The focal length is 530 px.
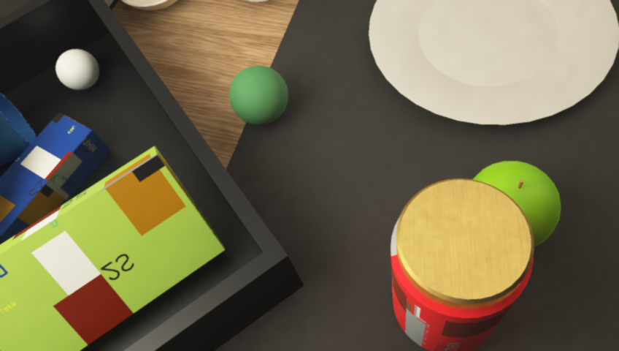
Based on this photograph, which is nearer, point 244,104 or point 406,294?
point 406,294

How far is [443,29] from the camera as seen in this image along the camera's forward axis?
54.8 centimetres

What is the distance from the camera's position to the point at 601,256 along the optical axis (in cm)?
42.2

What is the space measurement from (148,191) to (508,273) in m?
0.266

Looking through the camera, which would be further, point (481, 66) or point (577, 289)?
point (481, 66)

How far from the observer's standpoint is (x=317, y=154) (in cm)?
50.5

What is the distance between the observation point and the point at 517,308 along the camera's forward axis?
1.356 feet

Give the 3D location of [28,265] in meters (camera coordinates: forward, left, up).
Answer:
(0.393, 0.209, -0.067)

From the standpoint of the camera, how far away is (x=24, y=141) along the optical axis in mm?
512

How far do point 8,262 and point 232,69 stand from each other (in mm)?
288

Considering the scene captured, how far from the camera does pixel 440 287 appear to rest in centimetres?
28.7

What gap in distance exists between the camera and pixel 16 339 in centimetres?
40.1

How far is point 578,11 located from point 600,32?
34 mm

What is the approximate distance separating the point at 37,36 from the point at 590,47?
0.565 meters

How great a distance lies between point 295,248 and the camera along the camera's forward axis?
0.464m

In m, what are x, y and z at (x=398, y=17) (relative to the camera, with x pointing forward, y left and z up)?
(0.556, -0.094, 0.165)

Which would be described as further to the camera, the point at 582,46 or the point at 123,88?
the point at 123,88

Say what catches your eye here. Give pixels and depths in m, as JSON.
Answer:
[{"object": "jar", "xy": [458, 263], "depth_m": 0.291}, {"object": "ball", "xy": [77, 69], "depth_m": 0.551}]
